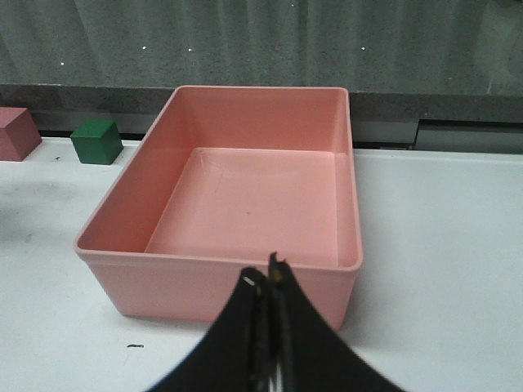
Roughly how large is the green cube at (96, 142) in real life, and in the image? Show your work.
Physical size ≈ 7.0 cm
Endpoints: (89, 120), (104, 163)
Apparent size = sqrt((104 - 89)^2 + (163 - 120)^2) = 46 px
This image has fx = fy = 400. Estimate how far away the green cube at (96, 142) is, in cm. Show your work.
Distance = focal length * physical size / apparent size = 400 * 7.0 / 46 = 60.9 cm
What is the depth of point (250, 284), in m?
0.099
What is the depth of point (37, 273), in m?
0.453
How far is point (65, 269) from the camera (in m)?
0.455
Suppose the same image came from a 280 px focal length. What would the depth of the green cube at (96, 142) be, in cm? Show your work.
Distance = focal length * physical size / apparent size = 280 * 7.0 / 46 = 42.6 cm
